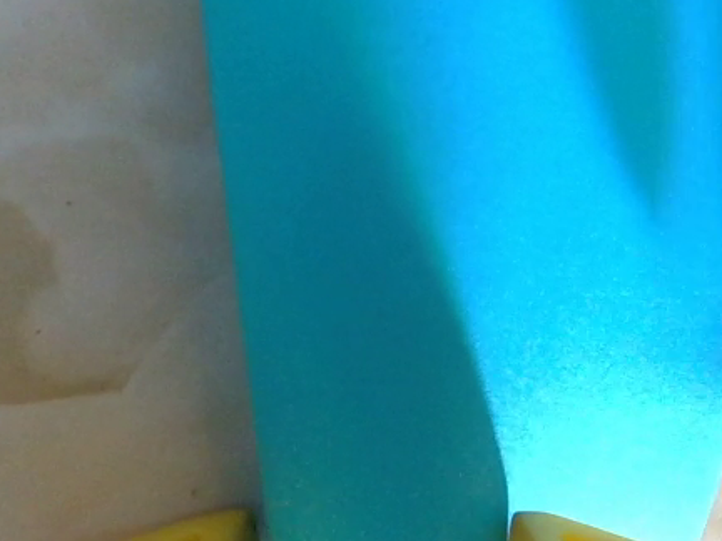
The depth of the paper at x=520, y=147 is 3.7 inches.
The spot at pixel x=533, y=535 and the paper at x=520, y=147 sit about 2.1 inches from each other.
Given the spot at pixel x=502, y=406 and the spot at pixel x=533, y=535, the farther one from the lens is the spot at pixel x=502, y=406.
Between the spot at pixel x=0, y=428 and the spot at pixel x=500, y=398, the one that comes first in depth is the spot at pixel x=0, y=428.
From the spot at pixel x=0, y=428 to the spot at pixel x=595, y=501 it is 3.9 inches.
The image puts the spot at pixel x=264, y=308 at a depth of 3.3 inches.
